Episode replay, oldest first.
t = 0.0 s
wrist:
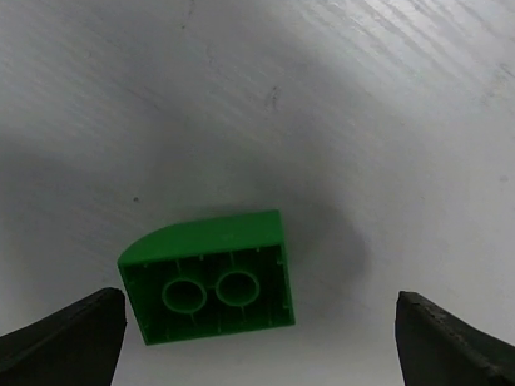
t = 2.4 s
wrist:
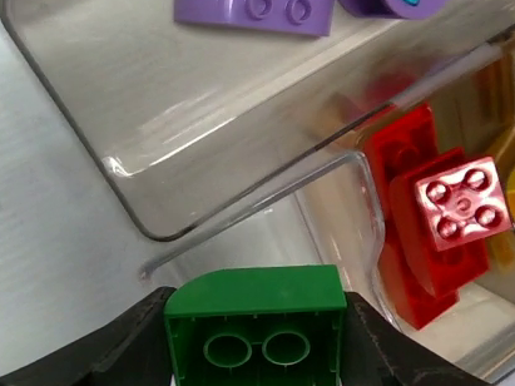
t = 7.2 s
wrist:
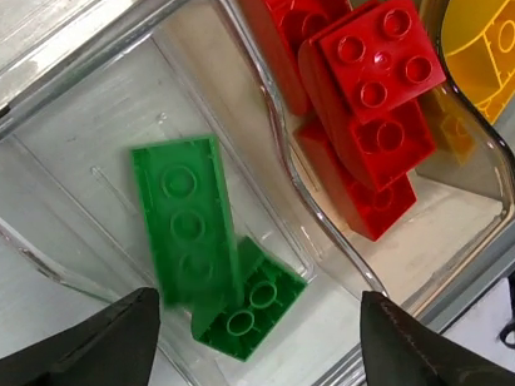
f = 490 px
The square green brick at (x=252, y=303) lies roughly 62 mm from the fingertips.
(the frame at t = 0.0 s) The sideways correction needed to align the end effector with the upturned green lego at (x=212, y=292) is 14 mm left.
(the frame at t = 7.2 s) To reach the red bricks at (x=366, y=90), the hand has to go right.
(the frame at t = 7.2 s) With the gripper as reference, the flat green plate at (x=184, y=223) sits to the left.
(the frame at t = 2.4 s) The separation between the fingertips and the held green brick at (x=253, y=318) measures 13 mm.
